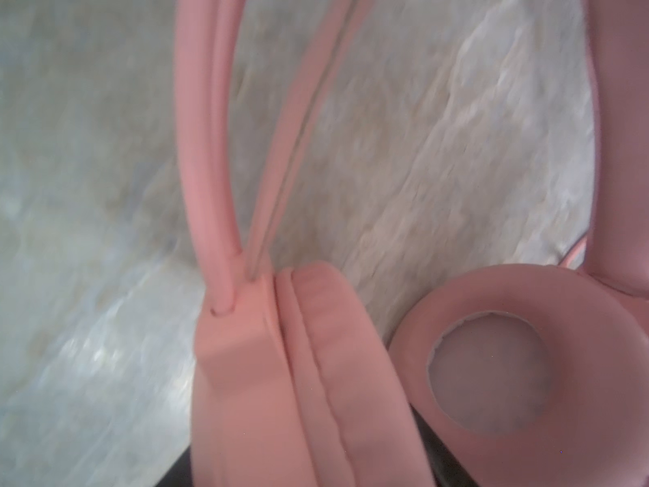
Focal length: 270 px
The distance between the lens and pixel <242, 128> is 4.4 in.
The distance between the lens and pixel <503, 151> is 6.4 in.
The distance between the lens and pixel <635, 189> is 4.8 in.
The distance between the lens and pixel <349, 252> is 5.6 in.
